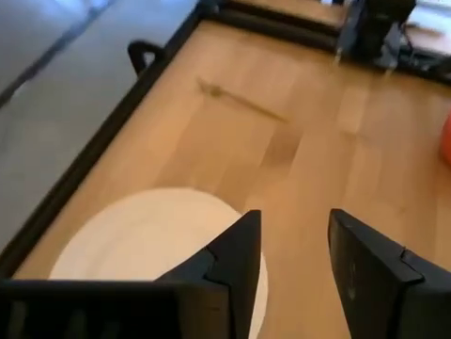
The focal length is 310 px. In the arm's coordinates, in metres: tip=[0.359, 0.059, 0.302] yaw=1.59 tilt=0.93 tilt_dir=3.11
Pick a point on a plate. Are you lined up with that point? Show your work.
Plate: pixel (144, 250)
Spot straight below the gripper: (259, 327)
Offset right in the image ≈ -0.156 m
Offset up in the image ≈ 0.091 m
Image right, in the arm's axes = (cos(yaw), sin(yaw)) = (cos(1.59), sin(1.59)) = (-0.019, 1.000)
Image up, in the arm's axes = (-sin(yaw), cos(yaw)) = (-1.000, -0.019)
Move = offset right × image right + offset up × image up = -0.156 × (-0.019, 1.000) + 0.091 × (-1.000, -0.019) = (-0.088, -0.158) m
Target = tip + move = (0.359, 0.059) + (-0.088, -0.158) = (0.271, -0.099) m
Length of the move = √((-0.088)² + (-0.158)²) = 0.181 m
Lined up (within 0.02 m)? 0.181 ≥ 0.02, so no
